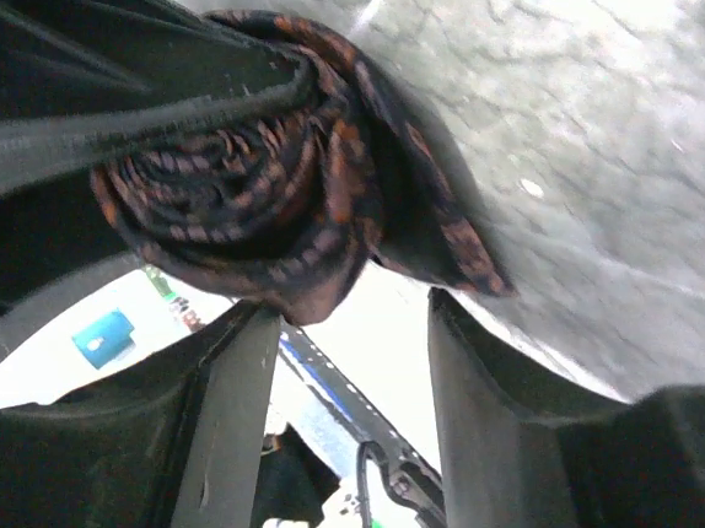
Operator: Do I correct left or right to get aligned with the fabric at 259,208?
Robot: left
